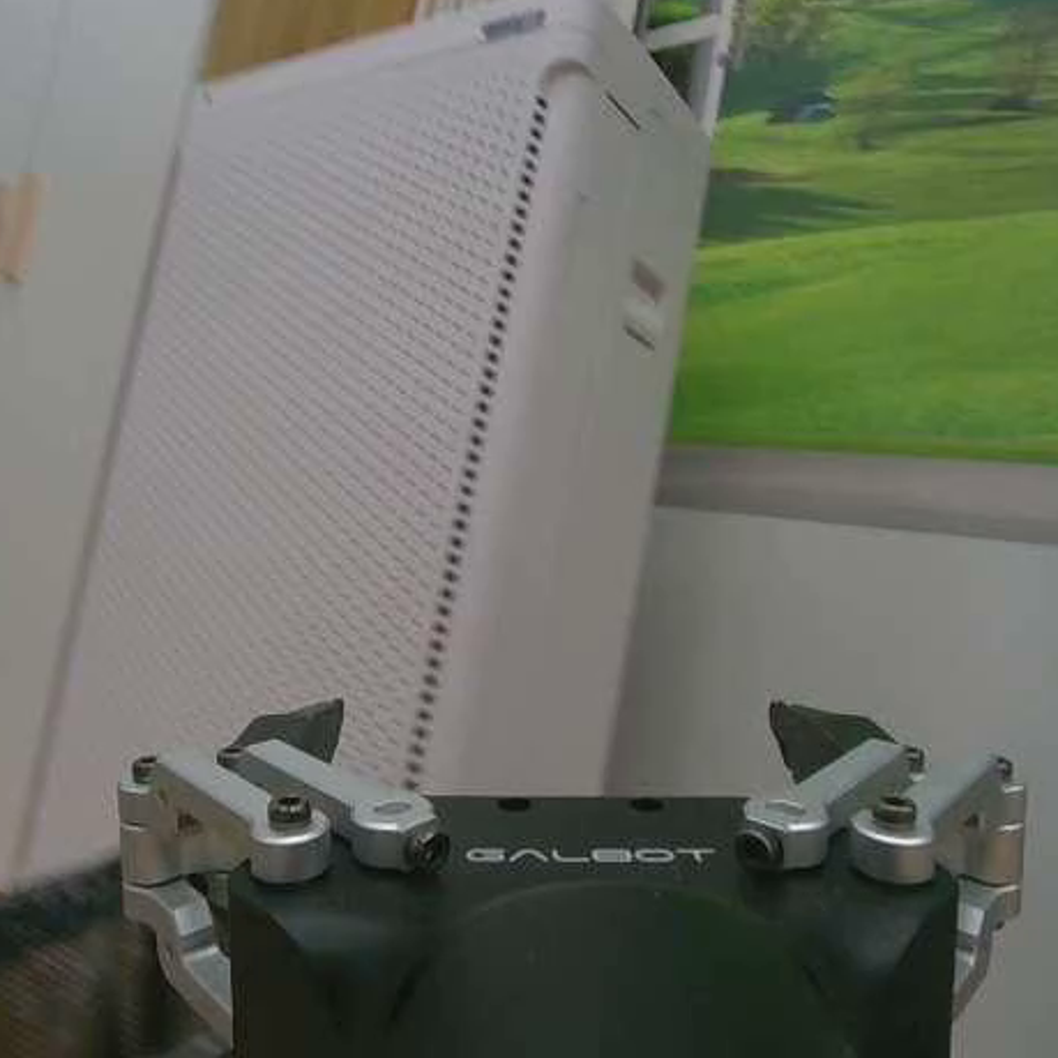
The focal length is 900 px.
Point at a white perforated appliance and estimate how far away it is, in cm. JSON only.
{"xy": [383, 459], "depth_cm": 77.9}
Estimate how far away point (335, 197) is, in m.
0.878
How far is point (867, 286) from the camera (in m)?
1.093
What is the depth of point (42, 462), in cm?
116.7
